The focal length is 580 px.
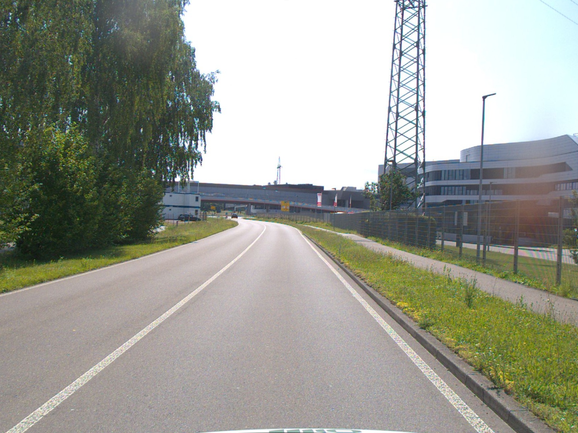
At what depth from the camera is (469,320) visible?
7214 mm

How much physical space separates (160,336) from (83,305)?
3.00 metres

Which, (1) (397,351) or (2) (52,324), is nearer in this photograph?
(1) (397,351)

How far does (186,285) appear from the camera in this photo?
1269 cm

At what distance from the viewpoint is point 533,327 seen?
24.3ft

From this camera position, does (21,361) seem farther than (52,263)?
No

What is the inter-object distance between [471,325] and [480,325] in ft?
1.03

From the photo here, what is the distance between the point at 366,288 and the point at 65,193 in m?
11.6

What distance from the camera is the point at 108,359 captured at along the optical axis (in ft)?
20.1

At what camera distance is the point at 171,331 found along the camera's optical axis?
25.0 ft

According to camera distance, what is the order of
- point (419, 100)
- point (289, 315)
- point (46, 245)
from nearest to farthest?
point (289, 315)
point (46, 245)
point (419, 100)

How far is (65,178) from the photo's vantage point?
744 inches

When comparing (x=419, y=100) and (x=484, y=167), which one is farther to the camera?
(x=419, y=100)

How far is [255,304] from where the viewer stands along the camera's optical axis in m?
9.97

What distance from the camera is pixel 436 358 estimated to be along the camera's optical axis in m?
6.36

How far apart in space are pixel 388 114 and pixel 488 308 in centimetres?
5482

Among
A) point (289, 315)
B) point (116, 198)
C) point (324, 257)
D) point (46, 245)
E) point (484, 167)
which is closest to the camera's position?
point (289, 315)

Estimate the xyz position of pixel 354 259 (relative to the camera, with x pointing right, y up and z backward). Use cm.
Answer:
(198, -123, -1754)

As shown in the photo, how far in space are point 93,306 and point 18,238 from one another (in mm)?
7438

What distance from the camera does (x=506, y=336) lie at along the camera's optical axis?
656 cm

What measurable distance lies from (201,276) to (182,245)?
14.7 meters

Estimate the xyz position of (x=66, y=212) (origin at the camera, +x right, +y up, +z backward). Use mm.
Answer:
(-7309, 121, -19129)

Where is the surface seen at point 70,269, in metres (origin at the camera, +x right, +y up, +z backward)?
(-5.61, -1.29, -14.94)
